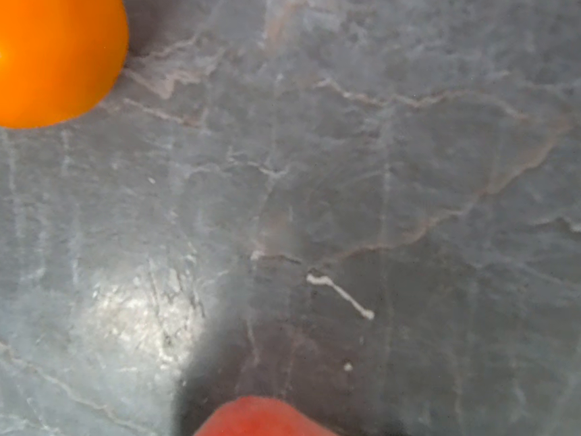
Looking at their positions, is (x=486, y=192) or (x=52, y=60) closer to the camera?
(x=52, y=60)

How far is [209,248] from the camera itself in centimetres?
9.4

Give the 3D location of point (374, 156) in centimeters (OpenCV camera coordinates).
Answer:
(1.6, -1.1, 8.7)

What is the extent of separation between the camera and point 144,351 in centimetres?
10.0

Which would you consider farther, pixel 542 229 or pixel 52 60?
pixel 542 229

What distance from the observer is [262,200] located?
0.298 feet

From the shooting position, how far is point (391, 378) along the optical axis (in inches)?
3.76

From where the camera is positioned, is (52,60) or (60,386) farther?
(60,386)

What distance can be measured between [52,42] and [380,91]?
55mm

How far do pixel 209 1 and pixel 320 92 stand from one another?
0.087ft

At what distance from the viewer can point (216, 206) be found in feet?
0.30

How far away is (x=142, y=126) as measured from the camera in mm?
90

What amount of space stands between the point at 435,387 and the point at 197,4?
0.09 meters

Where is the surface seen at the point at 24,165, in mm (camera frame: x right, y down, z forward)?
(-56, -11, 94)

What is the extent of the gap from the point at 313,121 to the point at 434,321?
0.04 metres

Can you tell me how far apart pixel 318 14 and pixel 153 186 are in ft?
0.15

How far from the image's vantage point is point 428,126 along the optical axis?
8.5cm

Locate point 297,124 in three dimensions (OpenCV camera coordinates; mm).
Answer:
(1, -17, 87)

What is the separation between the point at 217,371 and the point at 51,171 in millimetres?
53

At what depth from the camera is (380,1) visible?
8.2 centimetres

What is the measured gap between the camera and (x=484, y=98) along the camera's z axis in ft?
0.28
